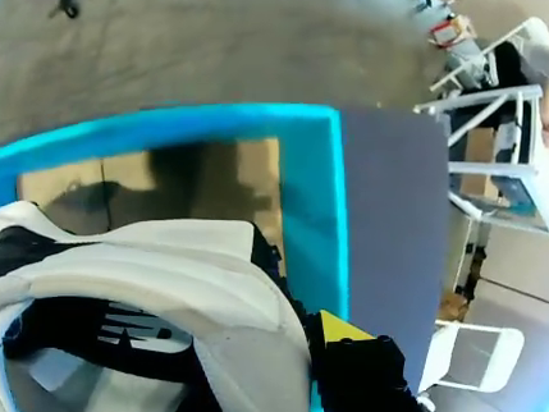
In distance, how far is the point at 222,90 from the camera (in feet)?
3.365

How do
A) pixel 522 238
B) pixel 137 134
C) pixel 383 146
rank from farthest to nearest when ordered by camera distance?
pixel 522 238
pixel 383 146
pixel 137 134

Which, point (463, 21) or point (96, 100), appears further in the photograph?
point (463, 21)

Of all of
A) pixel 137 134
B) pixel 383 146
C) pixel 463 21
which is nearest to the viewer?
pixel 137 134

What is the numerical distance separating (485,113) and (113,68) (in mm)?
1604

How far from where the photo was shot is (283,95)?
1.098m

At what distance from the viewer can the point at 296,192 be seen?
27.8cm

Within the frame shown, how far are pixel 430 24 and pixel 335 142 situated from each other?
1.878 m

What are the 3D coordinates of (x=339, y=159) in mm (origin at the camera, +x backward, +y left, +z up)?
(-194, -48, 35)

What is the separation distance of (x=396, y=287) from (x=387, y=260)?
0.058 m

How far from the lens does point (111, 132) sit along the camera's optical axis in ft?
0.523

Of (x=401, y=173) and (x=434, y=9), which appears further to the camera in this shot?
(x=434, y=9)

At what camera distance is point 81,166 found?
0.255 m

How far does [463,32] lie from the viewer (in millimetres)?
1094

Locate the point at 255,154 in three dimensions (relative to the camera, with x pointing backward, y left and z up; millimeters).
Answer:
(-311, 23, 60)

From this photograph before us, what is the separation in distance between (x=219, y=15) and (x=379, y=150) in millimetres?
1058

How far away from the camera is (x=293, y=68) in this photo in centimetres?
109.2

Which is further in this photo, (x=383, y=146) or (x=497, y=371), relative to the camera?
(x=497, y=371)

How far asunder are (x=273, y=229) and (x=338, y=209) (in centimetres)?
14.2

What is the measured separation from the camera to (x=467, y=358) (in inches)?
47.19

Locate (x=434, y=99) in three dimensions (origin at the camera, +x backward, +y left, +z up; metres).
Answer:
(-1.340, -0.955, 0.666)

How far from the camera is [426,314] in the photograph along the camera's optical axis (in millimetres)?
440

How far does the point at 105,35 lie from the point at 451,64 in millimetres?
2023
